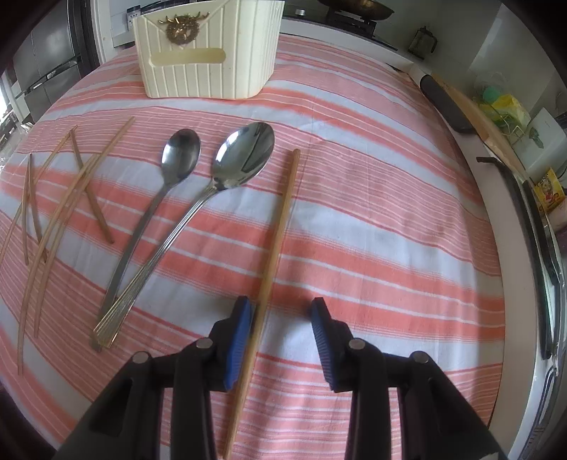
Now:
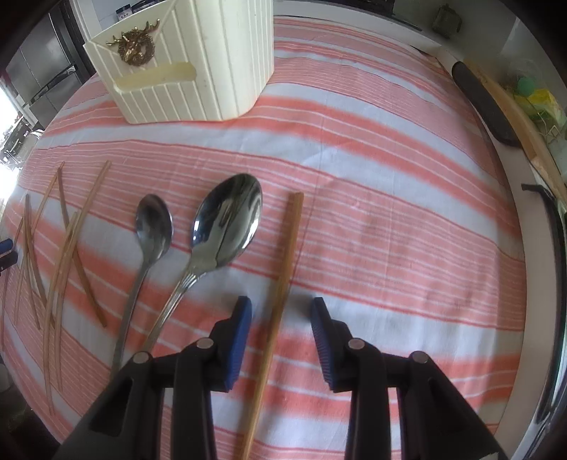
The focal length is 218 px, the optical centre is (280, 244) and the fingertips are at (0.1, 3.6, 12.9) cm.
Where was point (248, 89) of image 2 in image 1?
[258, 79]
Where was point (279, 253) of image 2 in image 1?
[283, 179]
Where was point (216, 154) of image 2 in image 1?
[232, 118]
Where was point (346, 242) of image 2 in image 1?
[335, 176]
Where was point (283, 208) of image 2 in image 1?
[285, 153]
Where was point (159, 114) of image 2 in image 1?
[182, 90]
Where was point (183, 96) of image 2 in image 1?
[208, 75]
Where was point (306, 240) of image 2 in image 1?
[305, 172]
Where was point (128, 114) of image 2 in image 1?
[152, 87]
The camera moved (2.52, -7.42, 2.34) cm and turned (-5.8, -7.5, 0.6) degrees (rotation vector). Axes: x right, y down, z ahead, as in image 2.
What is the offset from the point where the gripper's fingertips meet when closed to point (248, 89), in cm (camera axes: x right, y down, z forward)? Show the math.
Same point in image 1: (258, 79)
Lens distortion: too large to triangulate
Estimated depth ≈ 15.4 cm
Right of the camera ≈ -2.7 cm
Down from the camera ≈ -13.6 cm
From the fingertips = (right, down, depth) - fingertips = (-2.7, -13.6, 15.4) - (0.1, 3.6, 12.9) = (-2.8, -17.2, 2.5) cm
Between the fingers? no
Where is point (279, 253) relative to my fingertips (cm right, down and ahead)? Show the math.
Same point in image 1: (283, 179)
Lens distortion: small
Corrected for the turn = (283, 179) rotated by (5.8, 7.5, -0.6) degrees = (312, 153)
Parallax in y = 153 - 253 = -100 px
Pixels from centre = 153 - 244 = -91 px
Depth = (focal length × move down - pixels from centre × move ahead) / parallax = (218 × (-7.42) - (-91) × 2.34) / (-100) = (-1617.56 - (-212.94)) / (-100) = -1404.62 / (-100) = 14.0 cm
Right of the camera = (x - centre x) × depth / focal length = (279 - 280) × 14.0 / 218 = -0.1 cm
Down from the camera = (y - centre y) × depth / focal length = (253 - 244) × 14.0 / 218 = 0.6 cm
From the fingertips = (right, down, depth) - fingertips = (-0.1, 0.6, 14.0) - (0.1, 3.6, 12.9) = (-0.2, -3.0, 1.1) cm
Between the fingers? no
